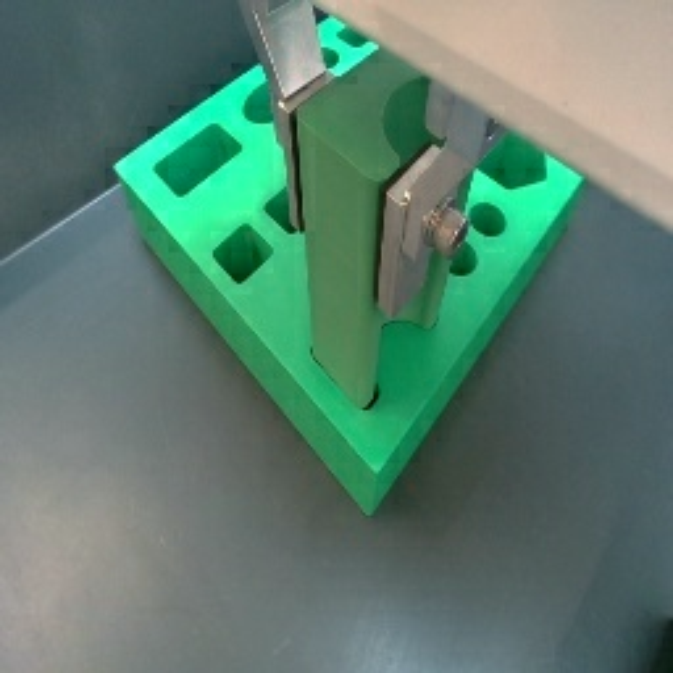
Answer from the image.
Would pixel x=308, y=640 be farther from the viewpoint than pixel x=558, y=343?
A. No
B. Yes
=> A.
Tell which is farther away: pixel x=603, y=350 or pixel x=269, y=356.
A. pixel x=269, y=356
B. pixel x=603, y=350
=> B.
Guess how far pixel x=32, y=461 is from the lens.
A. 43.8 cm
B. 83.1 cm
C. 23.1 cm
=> C.
